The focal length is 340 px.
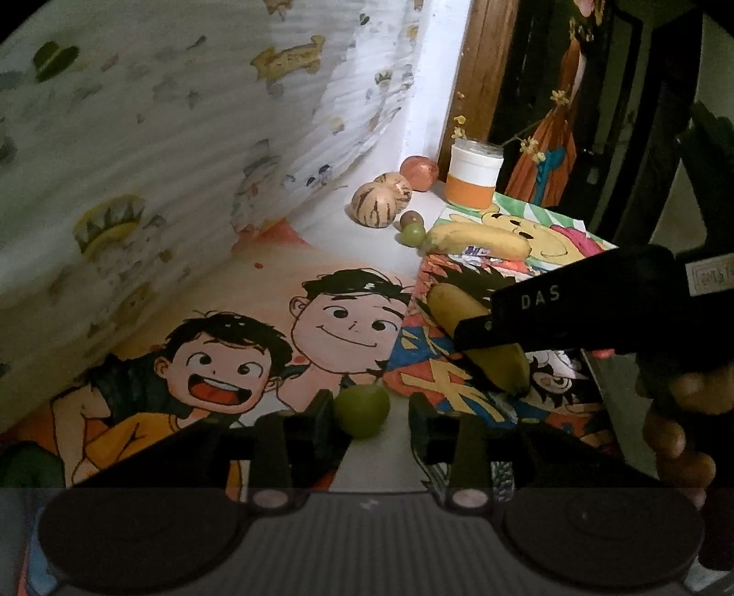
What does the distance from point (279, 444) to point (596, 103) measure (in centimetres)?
161.3

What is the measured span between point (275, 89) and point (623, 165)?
256.3 cm

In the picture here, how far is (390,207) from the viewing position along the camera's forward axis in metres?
0.362

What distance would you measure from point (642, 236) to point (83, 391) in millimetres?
2100

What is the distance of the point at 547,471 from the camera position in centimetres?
6.5

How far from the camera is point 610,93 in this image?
1.531 m

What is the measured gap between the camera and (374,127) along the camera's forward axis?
0.339 m

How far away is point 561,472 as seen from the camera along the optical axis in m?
0.063

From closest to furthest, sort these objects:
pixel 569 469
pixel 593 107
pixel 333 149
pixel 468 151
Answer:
1. pixel 569 469
2. pixel 333 149
3. pixel 468 151
4. pixel 593 107

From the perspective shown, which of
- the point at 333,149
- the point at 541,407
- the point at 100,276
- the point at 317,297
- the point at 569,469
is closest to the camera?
the point at 569,469

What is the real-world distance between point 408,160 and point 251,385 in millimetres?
465

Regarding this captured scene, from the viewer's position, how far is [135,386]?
148 mm

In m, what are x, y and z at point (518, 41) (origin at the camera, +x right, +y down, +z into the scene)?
(0.333, -0.626, 0.525)

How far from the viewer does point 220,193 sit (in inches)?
6.55

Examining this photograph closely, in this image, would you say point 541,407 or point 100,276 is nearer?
point 100,276

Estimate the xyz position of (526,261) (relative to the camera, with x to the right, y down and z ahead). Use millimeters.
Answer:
(189, -69, 383)

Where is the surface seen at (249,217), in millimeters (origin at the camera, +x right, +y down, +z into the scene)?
(-81, -67, 210)

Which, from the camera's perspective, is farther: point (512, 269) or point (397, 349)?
point (512, 269)

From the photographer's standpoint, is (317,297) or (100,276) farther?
(317,297)

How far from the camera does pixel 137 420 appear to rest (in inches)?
5.27

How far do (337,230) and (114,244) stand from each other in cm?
25.4

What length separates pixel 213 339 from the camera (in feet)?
0.628

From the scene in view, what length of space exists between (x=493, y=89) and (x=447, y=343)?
0.493 meters
